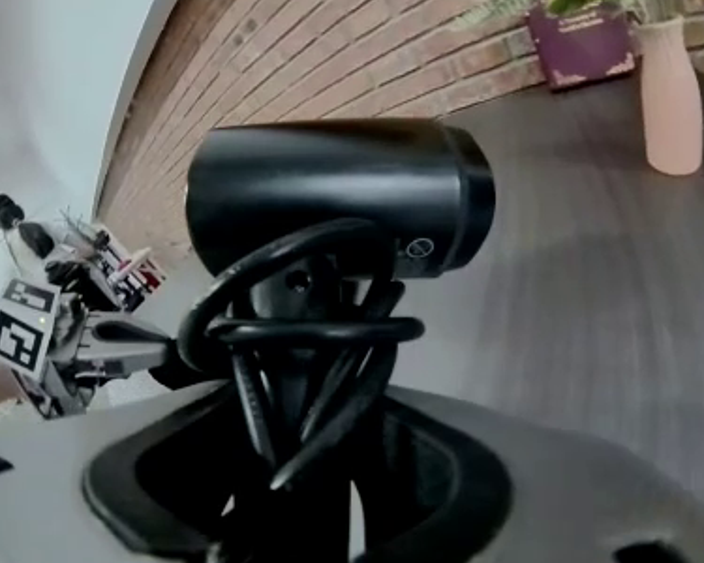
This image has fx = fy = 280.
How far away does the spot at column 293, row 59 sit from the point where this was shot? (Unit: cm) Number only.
58.6
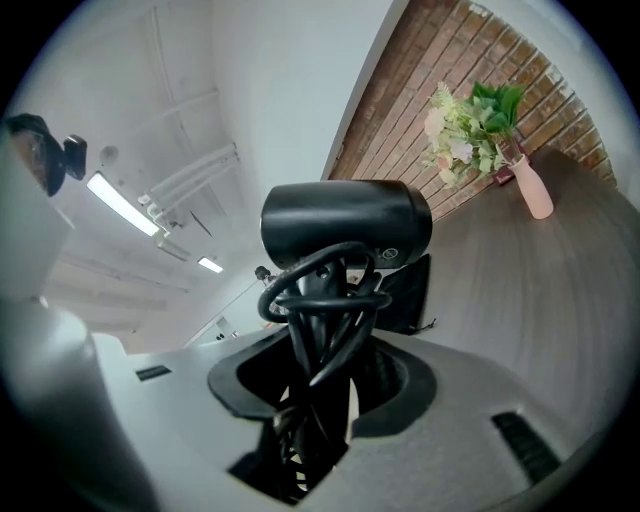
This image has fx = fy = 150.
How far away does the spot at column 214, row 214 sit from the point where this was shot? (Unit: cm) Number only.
255.2
